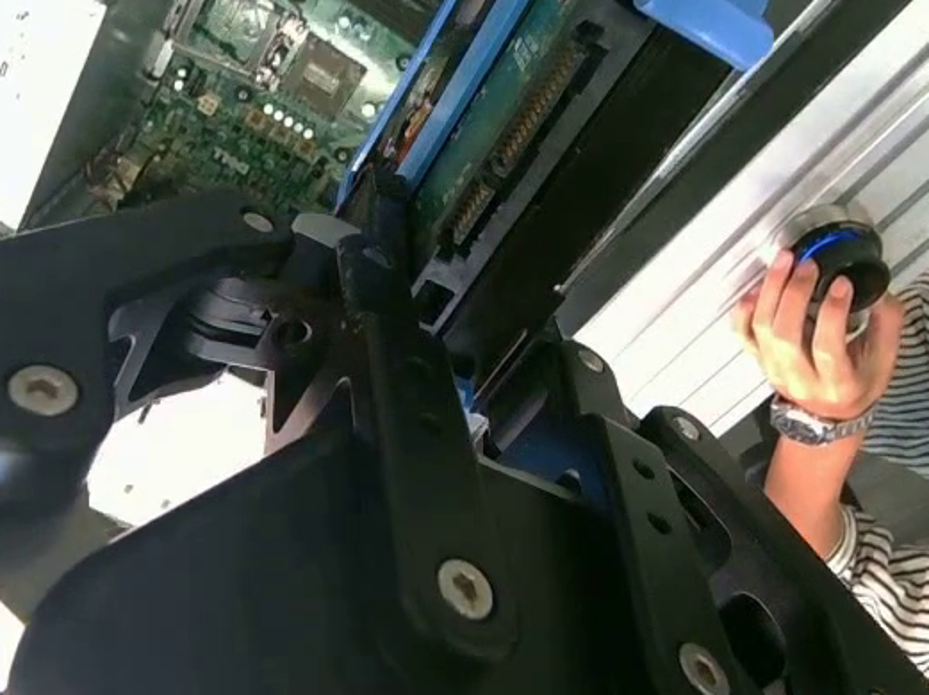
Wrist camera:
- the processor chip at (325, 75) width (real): 40 mm.
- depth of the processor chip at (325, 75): 443 mm.
